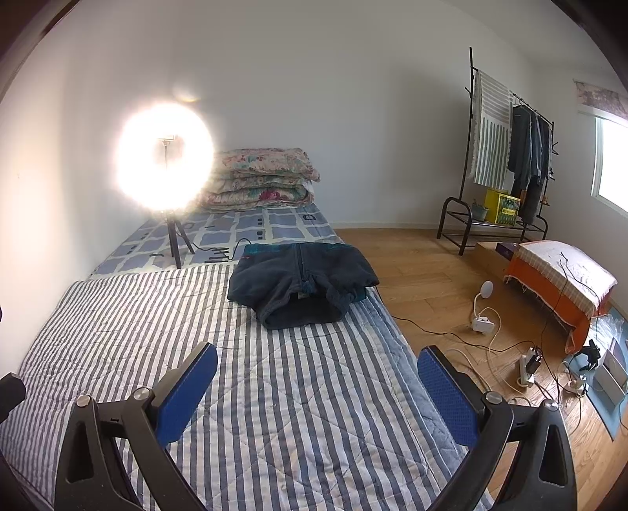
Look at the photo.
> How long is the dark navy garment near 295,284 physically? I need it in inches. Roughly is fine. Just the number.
13
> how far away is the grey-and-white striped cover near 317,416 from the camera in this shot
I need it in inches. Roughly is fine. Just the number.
13
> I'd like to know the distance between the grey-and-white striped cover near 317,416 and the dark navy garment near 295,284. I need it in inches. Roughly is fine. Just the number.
11
